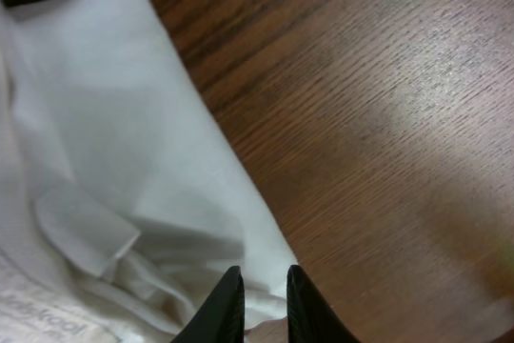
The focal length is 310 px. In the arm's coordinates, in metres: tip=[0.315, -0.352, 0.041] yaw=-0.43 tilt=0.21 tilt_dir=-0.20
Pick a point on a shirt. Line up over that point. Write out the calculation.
Shirt: pixel (106, 163)
Going straight down, the gripper lands at: (245, 206)
Error right in the picture ≈ -0.053 m
Error up in the picture ≈ 0.024 m
Picture right, in the arm's axes = (cos(yaw), sin(yaw)) = (cos(-0.43), sin(-0.43)) = (0.909, -0.417)
Picture up, in the arm's axes = (-sin(yaw), cos(yaw)) = (0.417, 0.909)
Move = error right × picture right + error up × picture up = -0.053 × (0.909, -0.417) + 0.024 × (0.417, 0.909) = (-0.038, 0.044) m
Target = tip + move = (0.315, -0.352) + (-0.038, 0.044) = (0.277, -0.308) m
Length of the move = √((-0.038)² + 0.044²) = 0.058 m
Lined up to begin with (within 0.02 m)? 0.058 ≥ 0.02, so no
